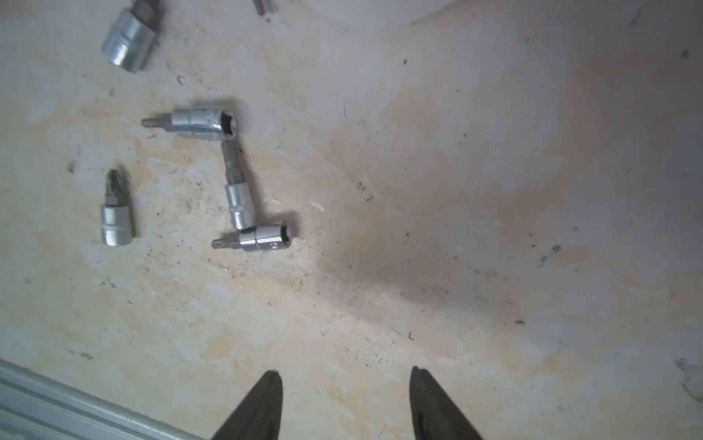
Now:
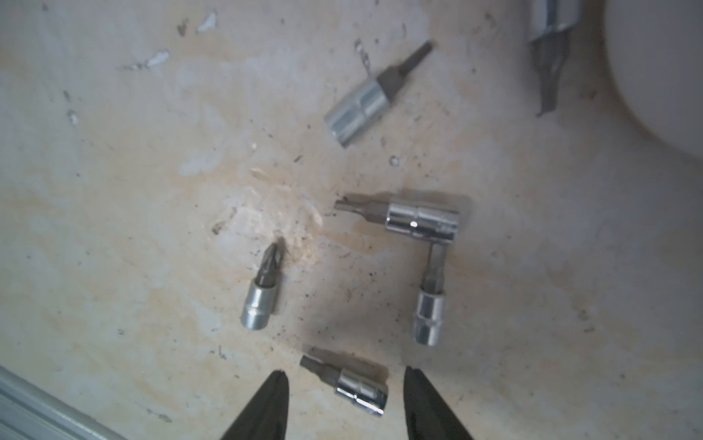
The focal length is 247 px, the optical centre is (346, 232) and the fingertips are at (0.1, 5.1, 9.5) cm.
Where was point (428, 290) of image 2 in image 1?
[229, 183]
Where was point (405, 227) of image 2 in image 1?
[187, 129]
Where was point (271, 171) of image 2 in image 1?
[95, 107]
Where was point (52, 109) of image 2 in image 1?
out of view
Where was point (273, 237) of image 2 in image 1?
[115, 166]
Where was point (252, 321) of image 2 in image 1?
[112, 239]
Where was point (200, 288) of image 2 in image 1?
[75, 225]
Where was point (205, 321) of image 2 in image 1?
[89, 255]
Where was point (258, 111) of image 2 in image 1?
[69, 56]
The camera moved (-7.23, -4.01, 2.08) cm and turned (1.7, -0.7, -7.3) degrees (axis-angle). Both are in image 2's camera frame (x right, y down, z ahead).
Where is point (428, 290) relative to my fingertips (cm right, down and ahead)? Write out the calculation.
Match in image 1: (229, 183)
Lens distortion: small
Corrected for the turn = (229, 183) rotated by (-1.7, 0.7, 7.3) degrees = (240, 177)
Shift in x = 240 - 428 = -188 px
Pixels from centre = 240 - 346 = -106 px
Depth = (focal length * move right - pixels from centre * move ahead) / shift = (247 * (-7.23) - (-106) * 2.08) / (-188) = (-1785.81 - (-220.48)) / (-188) = -1565.33 / (-188) = 8.3 cm
Right of the camera ~ 2.8 cm
Down from the camera ~ 1.8 cm
From the fingertips = (right, down, depth) - fingertips = (2.8, 1.8, 8.3) - (0.1, 5.1, 9.5) = (2.7, -3.3, -1.2) cm
Would the fingertips close on that exact spot? no
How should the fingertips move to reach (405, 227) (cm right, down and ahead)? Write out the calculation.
Match in image 1: (187, 129)
Lens distortion: small
Corrected for the turn = (187, 129) rotated by (-1.7, 0.7, 7.3) degrees = (207, 120)
Shift in x = 207 - 405 = -198 px
Pixels from centre = 207 - 346 = -139 px
Depth = (focal length * move right - pixels from centre * move ahead) / shift = (247 * (-7.23) - (-139) * 2.08) / (-198) = (-1785.81 - (-289.12)) / (-198) = -1496.69 / (-198) = 7.6 cm
Right of the camera = (x - centre x) * depth / focal length = (405 - 346) * 7.6 / 247 = 1.8 cm
Down from the camera = (y - centre y) * depth / focal length = (227 - 232) * 7.6 / 247 = -0.2 cm
From the fingertips = (right, down, depth) - fingertips = (1.8, -0.2, 7.6) - (0.1, 5.1, 9.5) = (1.7, -5.3, -1.9) cm
Would the fingertips close on that exact spot? no
